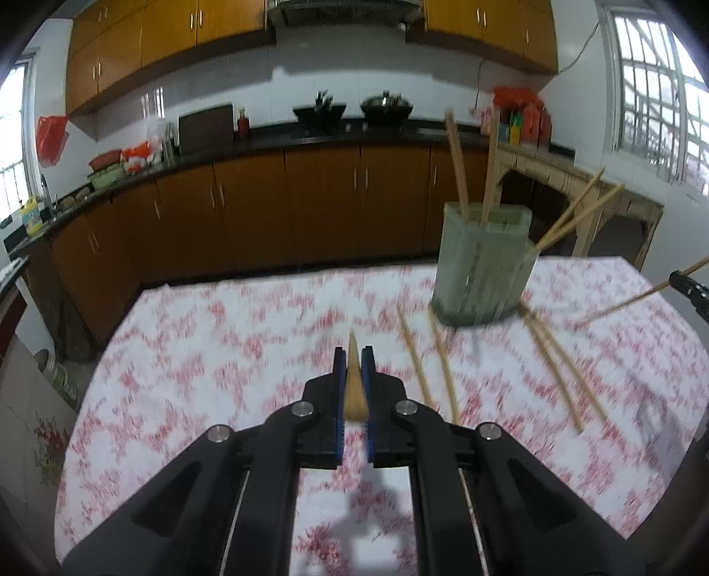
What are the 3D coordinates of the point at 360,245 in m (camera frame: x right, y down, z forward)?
(0.040, -0.257, 1.576)

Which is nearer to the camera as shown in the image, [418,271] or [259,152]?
[418,271]

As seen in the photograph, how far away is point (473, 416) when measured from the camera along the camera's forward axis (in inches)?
9.28

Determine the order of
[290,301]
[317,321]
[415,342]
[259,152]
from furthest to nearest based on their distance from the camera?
[259,152] > [290,301] > [317,321] > [415,342]

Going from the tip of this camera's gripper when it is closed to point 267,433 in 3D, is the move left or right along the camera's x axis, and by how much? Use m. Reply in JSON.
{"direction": "left", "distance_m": 0.024}

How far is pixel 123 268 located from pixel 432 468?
6.298ft

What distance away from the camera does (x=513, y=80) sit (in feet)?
4.737

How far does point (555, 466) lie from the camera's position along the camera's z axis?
0.558 ft

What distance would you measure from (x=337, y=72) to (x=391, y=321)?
71.79 inches

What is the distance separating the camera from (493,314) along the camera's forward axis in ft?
1.093

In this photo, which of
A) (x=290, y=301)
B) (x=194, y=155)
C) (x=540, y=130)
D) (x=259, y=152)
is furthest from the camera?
(x=540, y=130)

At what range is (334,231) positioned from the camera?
1500mm

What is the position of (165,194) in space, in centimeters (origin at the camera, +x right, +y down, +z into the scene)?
(-104.4, -52.5, 118.1)

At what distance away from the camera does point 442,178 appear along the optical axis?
1.382 meters

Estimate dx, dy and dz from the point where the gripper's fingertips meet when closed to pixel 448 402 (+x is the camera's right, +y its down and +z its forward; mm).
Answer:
(97, 82, 121)

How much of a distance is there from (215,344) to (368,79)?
1.893m

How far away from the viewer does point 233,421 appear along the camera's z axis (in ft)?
0.766

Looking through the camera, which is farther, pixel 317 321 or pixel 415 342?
pixel 317 321

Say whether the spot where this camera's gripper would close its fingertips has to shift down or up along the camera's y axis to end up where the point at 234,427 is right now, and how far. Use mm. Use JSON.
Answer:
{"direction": "down", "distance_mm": 103}

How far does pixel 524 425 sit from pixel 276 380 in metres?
0.273

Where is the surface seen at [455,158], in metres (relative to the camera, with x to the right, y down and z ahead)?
(0.087, -0.112, 0.202)

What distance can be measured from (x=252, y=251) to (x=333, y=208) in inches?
20.74

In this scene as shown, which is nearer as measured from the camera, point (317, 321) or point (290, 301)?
point (317, 321)

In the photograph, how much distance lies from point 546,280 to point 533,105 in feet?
5.888

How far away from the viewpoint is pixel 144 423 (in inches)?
8.27

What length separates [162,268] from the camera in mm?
1441

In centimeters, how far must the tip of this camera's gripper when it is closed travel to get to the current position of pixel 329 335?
20.9
